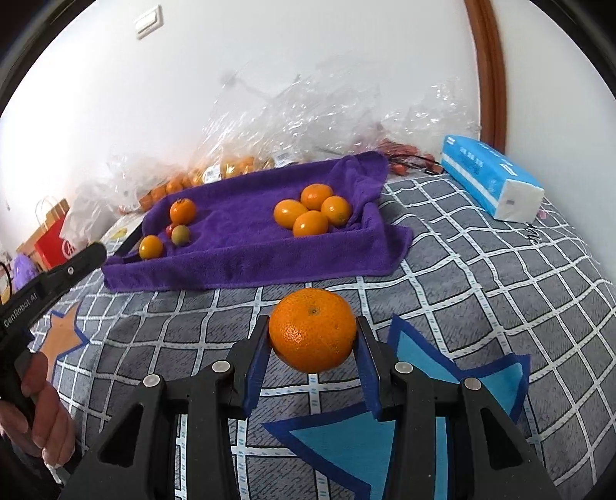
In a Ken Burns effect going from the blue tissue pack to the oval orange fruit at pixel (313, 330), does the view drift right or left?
Left

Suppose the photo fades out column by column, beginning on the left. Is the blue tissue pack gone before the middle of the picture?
No

